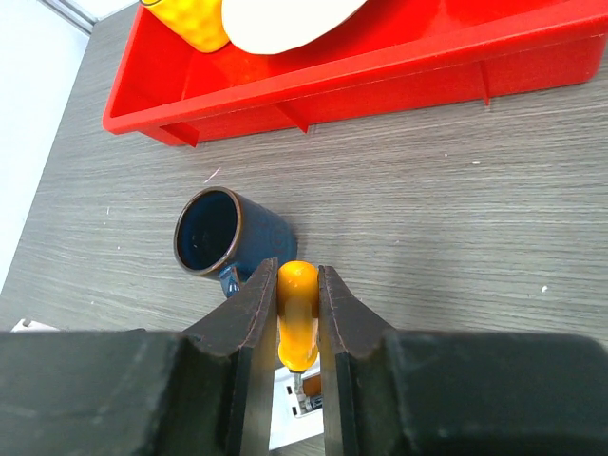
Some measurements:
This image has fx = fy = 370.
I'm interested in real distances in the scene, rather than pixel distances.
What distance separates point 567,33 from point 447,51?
2.1 inches
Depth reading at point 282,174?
13.3 inches
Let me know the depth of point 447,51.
7.7 inches
